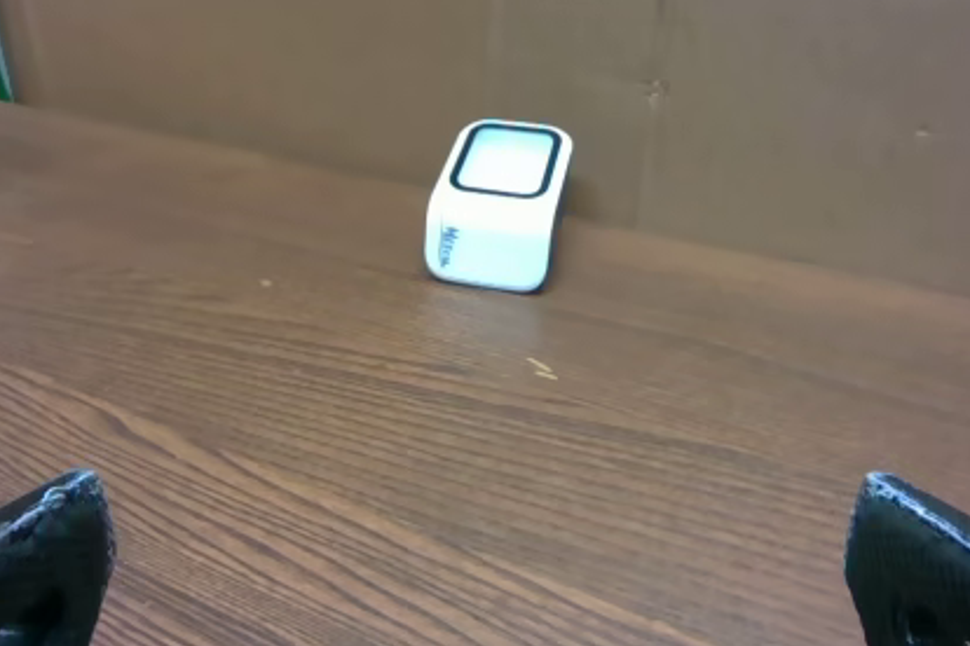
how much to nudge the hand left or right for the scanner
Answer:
I'd say 14 mm to the right.
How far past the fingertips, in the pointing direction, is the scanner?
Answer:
Approximately 417 mm.
